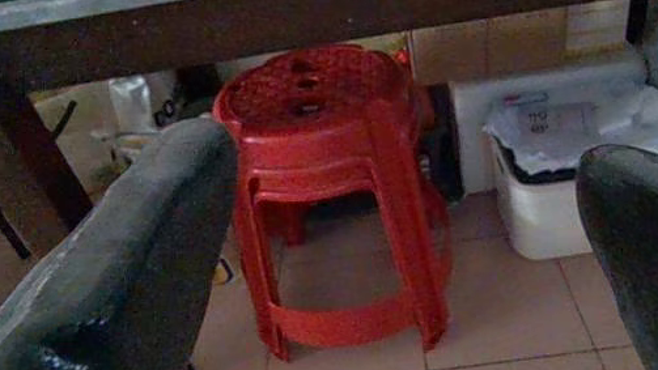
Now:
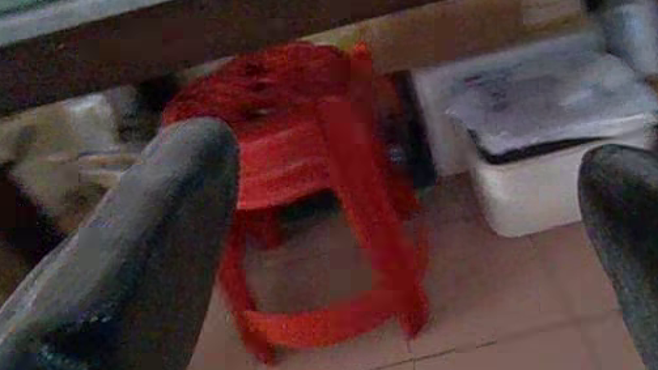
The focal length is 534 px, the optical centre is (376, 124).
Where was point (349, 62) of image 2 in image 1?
[398, 68]
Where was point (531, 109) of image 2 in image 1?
[569, 133]
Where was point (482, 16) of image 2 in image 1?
[526, 37]
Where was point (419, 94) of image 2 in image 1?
[456, 109]
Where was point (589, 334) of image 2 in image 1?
[609, 363]
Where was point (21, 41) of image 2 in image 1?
[107, 13]
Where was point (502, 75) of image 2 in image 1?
[541, 97]
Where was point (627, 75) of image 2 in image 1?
out of view
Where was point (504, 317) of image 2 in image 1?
[523, 337]
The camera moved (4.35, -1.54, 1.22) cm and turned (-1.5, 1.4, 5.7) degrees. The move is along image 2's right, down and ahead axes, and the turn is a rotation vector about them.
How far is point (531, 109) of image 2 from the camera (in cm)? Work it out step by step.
Match in image 1: (569, 133)
Lens distortion: small
With the camera's turn undone = (569, 133) rotated by (1.5, -1.4, -5.7) degrees = (554, 101)
Disparity in x = 554 - 531 = 23 px
Pixels from centre = 554 - 376 = 178 px
Depth = (focal length * move right - pixels from centre * move ahead) / disparity = (534 * 4.35 - 178 * 1.22) / 23 = (2322.9 - 217.16) / 23 = 2105.74 / 23 = 91.6 cm
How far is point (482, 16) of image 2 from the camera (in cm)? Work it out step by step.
Match in image 1: (526, 37)
Lens distortion: small
With the camera's turn undone = (526, 37) rotated by (1.5, -1.4, -5.7) degrees = (503, 9)
Disparity in x = 503 - 482 = 21 px
Pixels from centre = 503 - 376 = 127 px
Depth = (focal length * move right - pixels from centre * move ahead) / disparity = (534 * 4.35 - 127 * 1.22) / 21 = (2322.9 - 154.94) / 21 = 2167.96 / 21 = 103.2 cm
